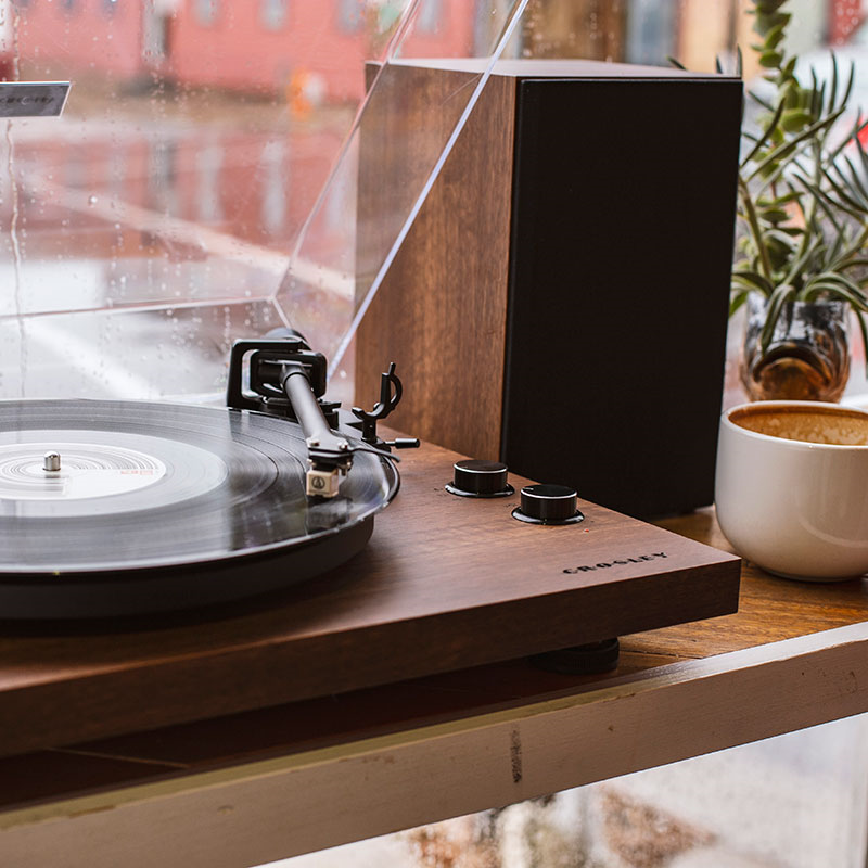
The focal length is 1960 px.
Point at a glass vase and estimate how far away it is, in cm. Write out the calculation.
Location: (796, 352)
Opposite edges: (740, 371), (846, 334)
Size in pixels = √((846 - 740)² + (371 - 334)²) = 112 px
Physical size ≈ 6.3 cm
Depth = focal length × physical size / size in pixels = 1960 × 6.3 / 112 = 110.2 cm
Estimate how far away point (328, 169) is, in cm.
96.1
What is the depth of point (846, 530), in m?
0.888
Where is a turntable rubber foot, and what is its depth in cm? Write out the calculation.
Location: (579, 659)
Opposite edges: (532, 663), (617, 654)
Size in pixels = √((617 - 532)² + (663 - 654)²) = 85 px
Physical size ≈ 3.5 cm
Depth = focal length × physical size / size in pixels = 1960 × 3.5 / 85 = 80.7 cm
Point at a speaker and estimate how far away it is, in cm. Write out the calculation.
Location: (564, 275)
Opposite edges: (545, 63), (584, 496)
Size in pixels = √((584 - 545)² + (496 - 63)²) = 435 px
Physical size ≈ 21.2 cm
Depth = focal length × physical size / size in pixels = 1960 × 21.2 / 435 = 95.5 cm
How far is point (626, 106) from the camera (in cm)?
93.7
